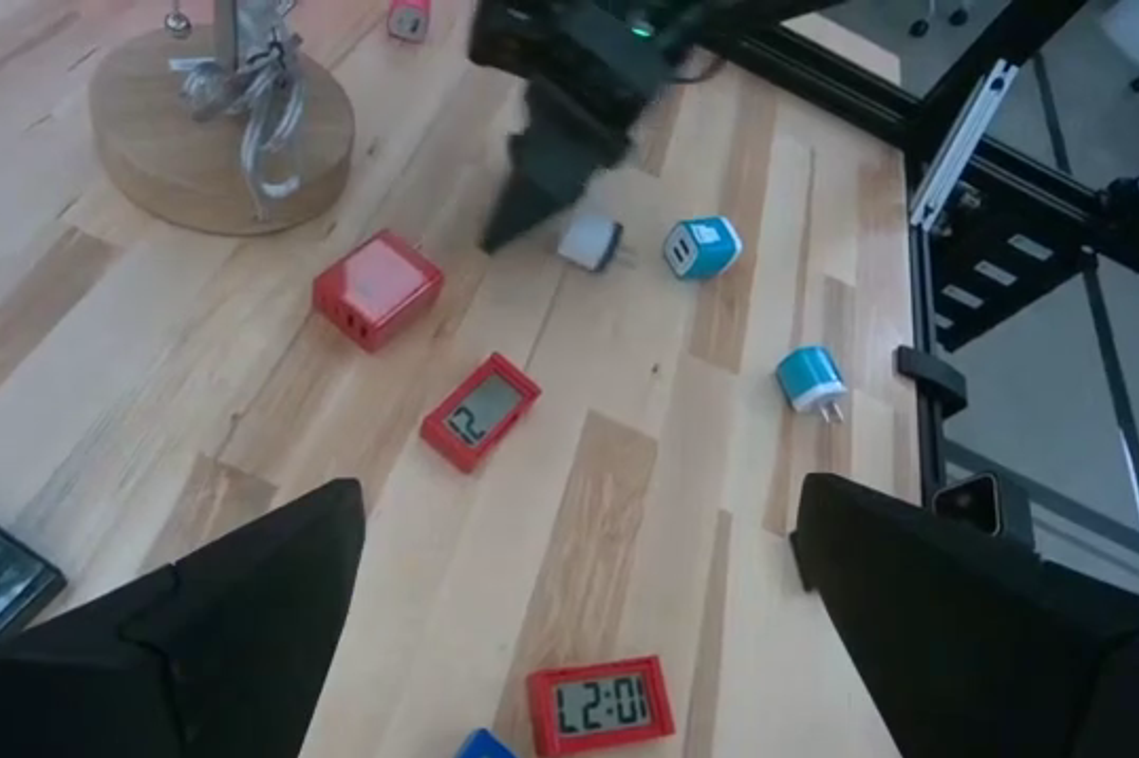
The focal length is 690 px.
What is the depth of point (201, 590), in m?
0.068
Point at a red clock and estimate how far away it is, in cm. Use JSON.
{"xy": [596, 704], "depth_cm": 30.9}
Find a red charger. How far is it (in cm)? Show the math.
Position in the image: (377, 288)
Endpoints: (334, 323), (420, 255)
Apparent size = sqrt((420 - 334)^2 + (323 - 255)^2) = 110 px
True size: about 6.2 cm
Depth = focal length * true size / apparent size = 690 * 6.2 / 110 = 38.9 cm
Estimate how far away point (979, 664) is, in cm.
7.1
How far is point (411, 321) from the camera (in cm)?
39.6
